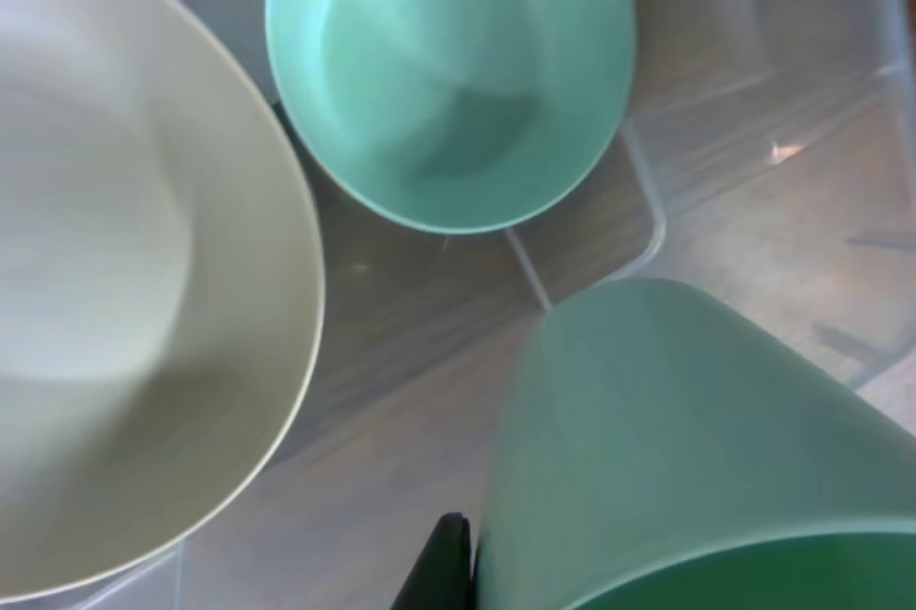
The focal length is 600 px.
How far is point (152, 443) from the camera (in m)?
0.21
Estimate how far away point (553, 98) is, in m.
0.23
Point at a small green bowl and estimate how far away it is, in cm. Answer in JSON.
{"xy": [450, 111], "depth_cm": 23.3}
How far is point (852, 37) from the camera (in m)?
0.30
